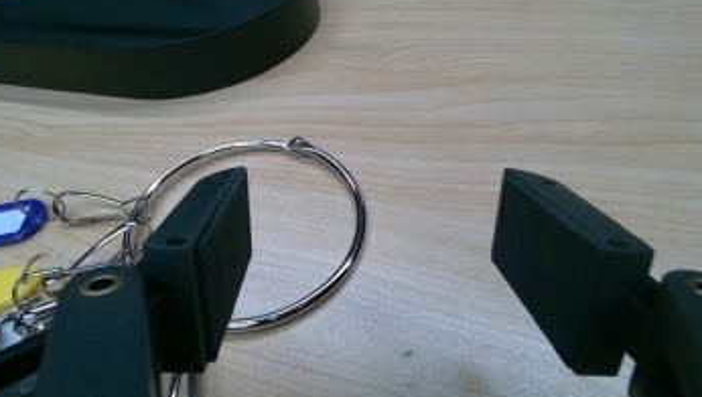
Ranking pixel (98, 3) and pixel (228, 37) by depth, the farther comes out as pixel (98, 3).
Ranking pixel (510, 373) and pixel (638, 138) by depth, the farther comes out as pixel (638, 138).
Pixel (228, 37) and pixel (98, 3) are 17.8 centimetres apart.
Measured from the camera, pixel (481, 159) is 17.5 centimetres away.
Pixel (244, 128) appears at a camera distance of 20.0 centimetres.
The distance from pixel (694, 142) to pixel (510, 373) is 12.3 centimetres.
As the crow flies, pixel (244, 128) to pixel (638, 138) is 16.3 centimetres.
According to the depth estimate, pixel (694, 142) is 17.1 centimetres from the camera.
